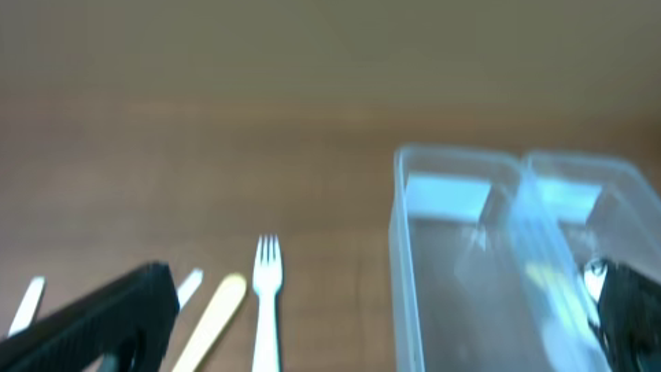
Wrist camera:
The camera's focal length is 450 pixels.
The horizontal offset in the image from the tool tip to the white fork is 115 mm to the left.
